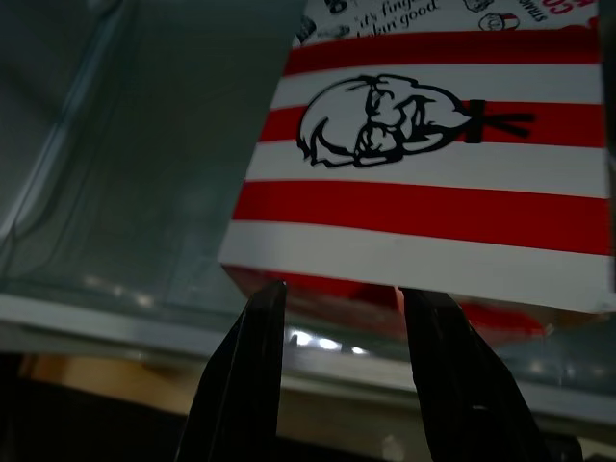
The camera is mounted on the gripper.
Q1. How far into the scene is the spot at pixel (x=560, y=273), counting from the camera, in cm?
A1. 9.9

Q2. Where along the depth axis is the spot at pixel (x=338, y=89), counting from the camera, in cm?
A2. 13.9

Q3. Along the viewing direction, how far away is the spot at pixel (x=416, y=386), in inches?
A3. 3.5

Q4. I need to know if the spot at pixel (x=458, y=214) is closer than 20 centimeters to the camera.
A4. yes

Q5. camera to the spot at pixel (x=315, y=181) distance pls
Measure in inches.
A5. 5.0

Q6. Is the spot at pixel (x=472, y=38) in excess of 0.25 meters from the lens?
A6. no

